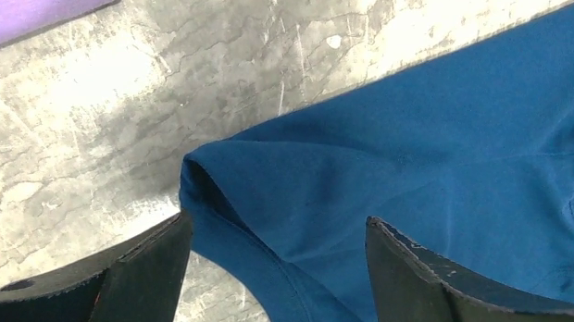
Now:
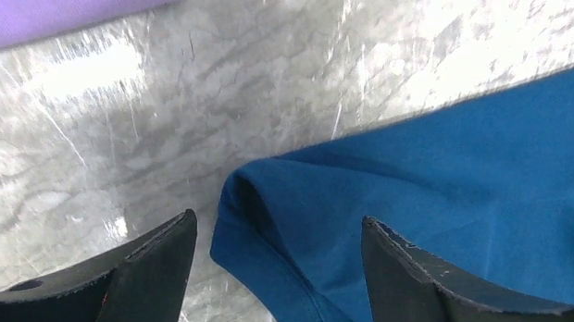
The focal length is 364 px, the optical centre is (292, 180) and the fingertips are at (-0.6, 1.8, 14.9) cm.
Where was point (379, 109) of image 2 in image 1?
[321, 83]
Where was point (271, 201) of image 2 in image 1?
[221, 180]
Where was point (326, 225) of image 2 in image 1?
[280, 196]
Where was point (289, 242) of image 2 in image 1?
[244, 216]
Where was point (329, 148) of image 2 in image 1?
[276, 124]
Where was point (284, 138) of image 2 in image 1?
[233, 118]
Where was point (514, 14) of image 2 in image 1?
out of view
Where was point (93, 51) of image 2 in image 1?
[45, 54]
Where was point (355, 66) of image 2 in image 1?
[292, 45]
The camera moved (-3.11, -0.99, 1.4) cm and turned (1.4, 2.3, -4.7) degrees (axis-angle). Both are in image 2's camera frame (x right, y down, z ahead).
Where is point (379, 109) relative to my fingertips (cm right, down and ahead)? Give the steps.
Same point in image 1: (321, 83)
Lens distortion: small
Corrected for the turn = (321, 83) rotated by (-1.4, -2.3, 4.7) degrees = (314, 95)
Disparity in x = 314 − 379 = -65 px
Pixels from centre = 314 − 292 = 22 px
Depth = (focal length × move right − pixels from centre × move ahead) / disparity = (364 × (-3.11) − 22 × 1.4) / (-65) = (-1132.04 − 30.8) / (-65) = -1162.84 / (-65) = 17.9 cm
Right of the camera = (x − centre x) × depth / focal length = (379 − 292) × 17.9 / 364 = 4.3 cm
Down from the camera = (y − centre y) × depth / focal length = (109 − 180) × 17.9 / 364 = -3.5 cm
Offset = (right, down, depth) − fingertips = (4.3, -3.5, 17.9) − (-0.6, 1.8, 14.9) = (4.9, -5.3, 3.0) cm
Is that point where the fingertips would close? no
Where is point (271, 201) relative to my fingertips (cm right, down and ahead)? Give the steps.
Same point in image 1: (221, 180)
Lens distortion: small
Corrected for the turn = (221, 180) rotated by (-1.4, -2.3, 4.7) degrees = (206, 182)
Disparity in x = 206 − 271 = -65 px
Pixels from centre = 206 − 292 = -86 px
Depth = (focal length × move right − pixels from centre × move ahead) / disparity = (364 × (-3.11) − (-86) × 1.4) / (-65) = (-1132.04 − (-120.4)) / (-65) = -1011.64 / (-65) = 15.6 cm
Right of the camera = (x − centre x) × depth / focal length = (271 − 292) × 15.6 / 364 = -0.9 cm
Down from the camera = (y − centre y) × depth / focal length = (201 − 180) × 15.6 / 364 = 0.9 cm
Offset = (right, down, depth) − fingertips = (-0.9, 0.9, 15.6) − (-0.6, 1.8, 14.9) = (-0.3, -0.9, 0.7) cm
Is that point where the fingertips would close? maybe
